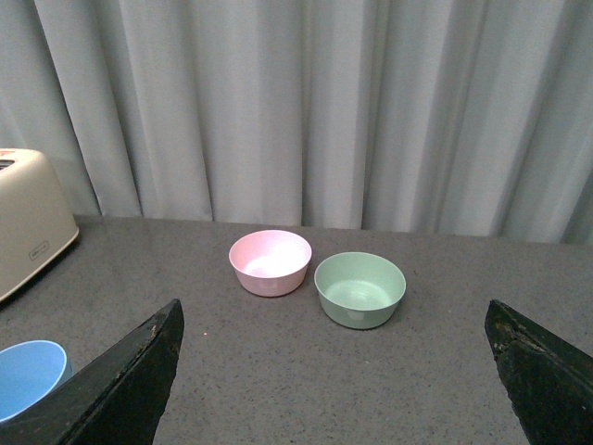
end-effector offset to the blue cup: Left 247 millimeters, down 207 millimeters and forward 148 millimeters
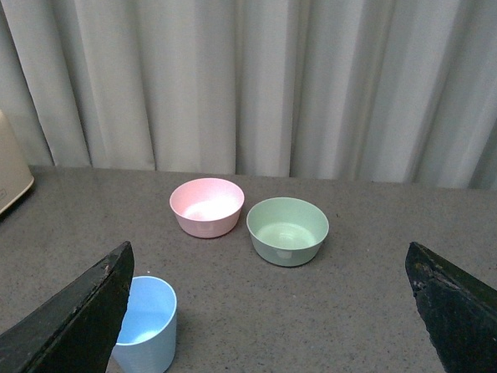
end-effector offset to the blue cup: Left 89 millimeters, down 210 millimeters and forward 103 millimeters
